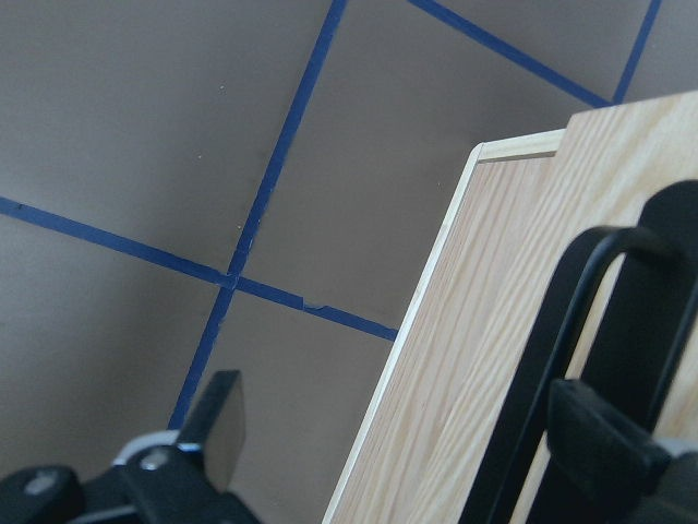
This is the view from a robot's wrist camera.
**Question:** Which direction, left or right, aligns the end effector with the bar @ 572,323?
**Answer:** right

